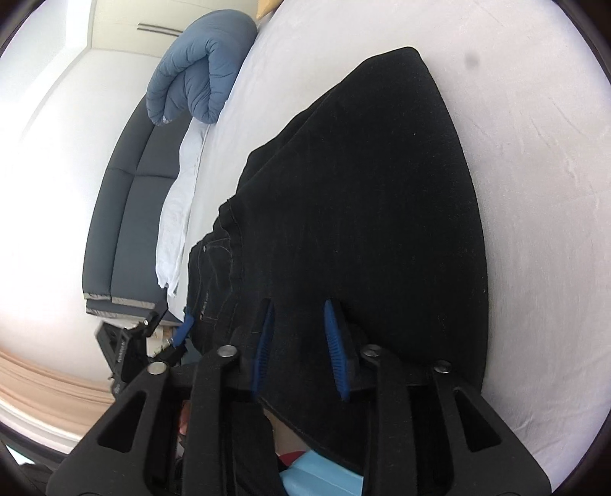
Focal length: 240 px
<question>closer to camera: pixel (393, 432) or pixel (302, 408)?</question>
<answer>Pixel (393, 432) and pixel (302, 408) differ in depth, and the closer of them is pixel (393, 432).</answer>
<question>closer to camera: pixel (406, 228) or pixel (248, 396)?</question>
<answer>Pixel (406, 228) and pixel (248, 396) differ in depth, and the closer of them is pixel (248, 396).</answer>
<question>How far into the scene is pixel (193, 368), counting from the camera?</question>
<answer>The z-distance from the camera to pixel (193, 368) is 2.8 inches.</answer>
<question>At what distance from the camera does pixel (449, 320) appear?</question>
<answer>In camera coordinates, pixel (449, 320) has a depth of 3.0 inches.</answer>
<question>If I'm looking through this camera, how far away is pixel (455, 315)?</question>
<answer>The distance between the lens and pixel (455, 315) is 3.0 inches.</answer>
